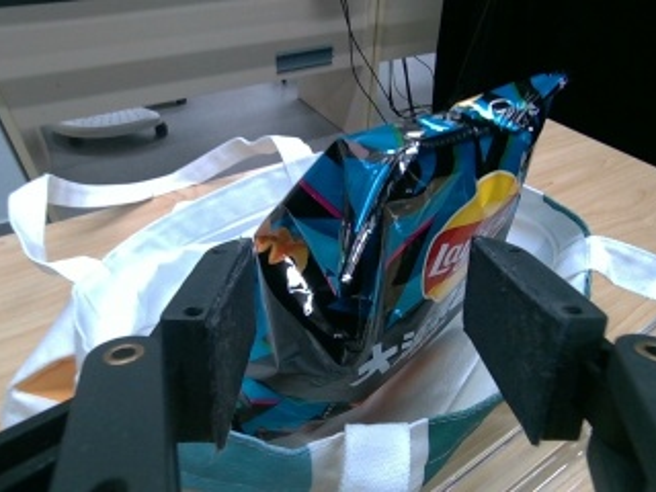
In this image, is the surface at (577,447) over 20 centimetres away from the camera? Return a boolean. true
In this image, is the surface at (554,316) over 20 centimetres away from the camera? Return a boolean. false
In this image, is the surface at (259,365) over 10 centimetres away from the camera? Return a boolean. true
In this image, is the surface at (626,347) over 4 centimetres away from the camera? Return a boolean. true
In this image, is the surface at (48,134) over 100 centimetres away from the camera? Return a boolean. true
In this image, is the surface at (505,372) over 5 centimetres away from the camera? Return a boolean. true
